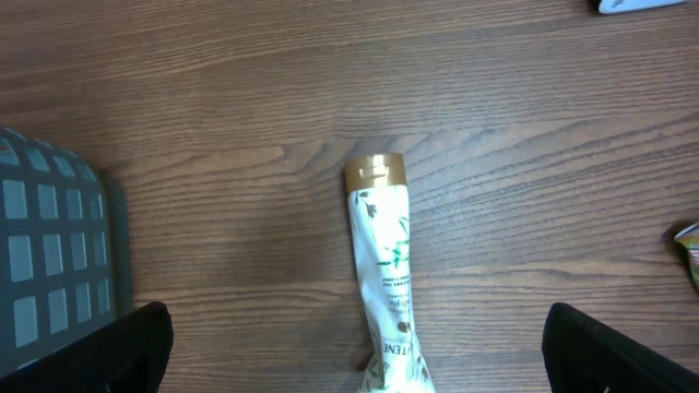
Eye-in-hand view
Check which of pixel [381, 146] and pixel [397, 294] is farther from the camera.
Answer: pixel [381, 146]
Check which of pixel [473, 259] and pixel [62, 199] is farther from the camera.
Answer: pixel [473, 259]
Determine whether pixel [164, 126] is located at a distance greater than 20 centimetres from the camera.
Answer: Yes
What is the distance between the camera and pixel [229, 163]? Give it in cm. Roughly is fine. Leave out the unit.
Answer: 33
